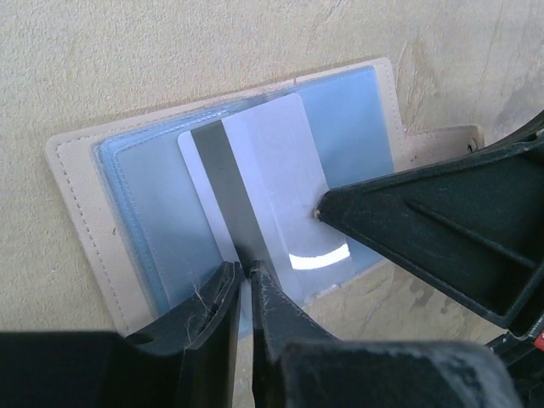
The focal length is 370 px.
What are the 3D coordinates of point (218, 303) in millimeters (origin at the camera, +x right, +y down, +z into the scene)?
(-14, 26, 96)

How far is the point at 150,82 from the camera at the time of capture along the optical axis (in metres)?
0.137

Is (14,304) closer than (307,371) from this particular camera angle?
No

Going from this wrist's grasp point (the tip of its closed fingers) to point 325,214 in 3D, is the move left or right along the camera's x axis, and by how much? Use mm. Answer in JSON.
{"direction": "right", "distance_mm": 34}

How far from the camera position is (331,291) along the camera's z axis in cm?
18.8

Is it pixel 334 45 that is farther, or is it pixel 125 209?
pixel 334 45

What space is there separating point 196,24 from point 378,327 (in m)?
0.179

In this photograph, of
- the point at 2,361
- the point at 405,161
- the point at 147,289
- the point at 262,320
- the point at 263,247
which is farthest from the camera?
the point at 405,161

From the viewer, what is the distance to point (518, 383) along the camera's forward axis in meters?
0.270

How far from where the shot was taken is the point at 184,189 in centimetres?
14.6

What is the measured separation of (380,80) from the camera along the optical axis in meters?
0.189

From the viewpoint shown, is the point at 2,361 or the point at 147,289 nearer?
the point at 2,361

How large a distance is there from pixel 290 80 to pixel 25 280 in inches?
5.17

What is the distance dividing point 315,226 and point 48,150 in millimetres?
116

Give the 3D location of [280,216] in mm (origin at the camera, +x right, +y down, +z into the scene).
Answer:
(4, 6, 168)

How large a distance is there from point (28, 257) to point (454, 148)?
0.736ft

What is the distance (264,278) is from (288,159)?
67 mm

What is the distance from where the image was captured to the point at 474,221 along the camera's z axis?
13.9 cm

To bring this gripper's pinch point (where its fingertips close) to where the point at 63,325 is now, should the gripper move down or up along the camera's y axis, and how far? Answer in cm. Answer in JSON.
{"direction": "down", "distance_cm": 1.8}

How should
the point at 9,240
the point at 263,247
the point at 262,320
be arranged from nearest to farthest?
1. the point at 262,320
2. the point at 9,240
3. the point at 263,247

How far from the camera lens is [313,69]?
0.170 metres

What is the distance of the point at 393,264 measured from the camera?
20.7 cm

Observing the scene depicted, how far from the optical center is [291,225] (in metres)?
0.171

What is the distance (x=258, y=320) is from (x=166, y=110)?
0.303 feet

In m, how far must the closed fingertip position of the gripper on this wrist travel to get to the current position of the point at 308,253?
0.041

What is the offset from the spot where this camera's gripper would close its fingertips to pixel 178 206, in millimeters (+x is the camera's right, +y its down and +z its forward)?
(-27, -25, -2)

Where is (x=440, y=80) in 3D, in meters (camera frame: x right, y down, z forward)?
(0.097, -0.071, 0.211)
